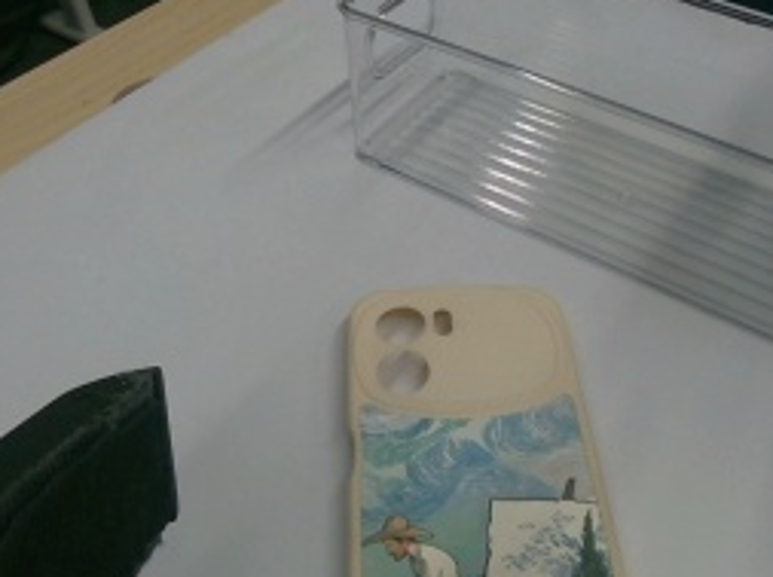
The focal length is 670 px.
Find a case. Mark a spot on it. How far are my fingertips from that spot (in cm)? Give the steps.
Where the fingertips would meet: pixel (493, 392), depth: about 11.4 cm
Case: pixel (478, 499), depth: about 20.5 cm
Ahead = object depth - fingertip depth = 20.5 - 11.4 = 9.1 cm
Right of the fingertips: about 0.3 cm
Down from the fingertips: about 3.9 cm
Distance = sqrt(ahead^2 + right^2 + down^2) = sqrt(9.1^2 + 0.3^2 + 3.9^2) = 9.9 cm
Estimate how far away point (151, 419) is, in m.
0.08
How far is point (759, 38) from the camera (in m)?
0.40
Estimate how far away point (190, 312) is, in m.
0.26
